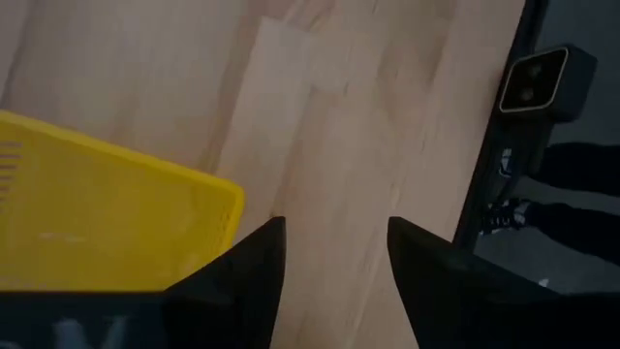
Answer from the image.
Judging by depth only, is the spot at (74, 21) nearer to the viewer than the spot at (532, 243)? Return a boolean.
true
From the camera, how far is the spot at (547, 130)? (in m)
Around 0.216 m.
Range to the spot at (203, 137)? (in m)
It's roughly 0.220 m from the lens.
How far does the camera sit from the spot at (63, 79)? (in m)
The camera is 0.202 m from the spot at (63, 79).
Measure the spot at (203, 137) to the spot at (74, 21), straight line. (in m)
Straight line: 0.109 m.
Calculate the distance from the spot at (317, 283) to the spot at (63, 79). (in m)
Best guess: 0.224 m.
Give the 3D distance separating the spot at (397, 207) and the spot at (532, 243). (in m)
It comes to 0.122 m.
